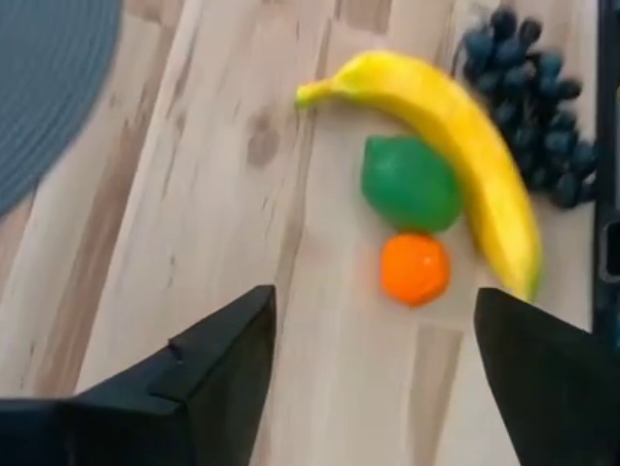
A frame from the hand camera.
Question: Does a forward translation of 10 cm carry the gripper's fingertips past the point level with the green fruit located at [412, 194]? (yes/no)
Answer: No

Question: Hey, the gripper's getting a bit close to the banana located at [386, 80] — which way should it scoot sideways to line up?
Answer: Right

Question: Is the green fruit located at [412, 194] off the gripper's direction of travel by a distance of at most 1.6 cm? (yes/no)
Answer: No

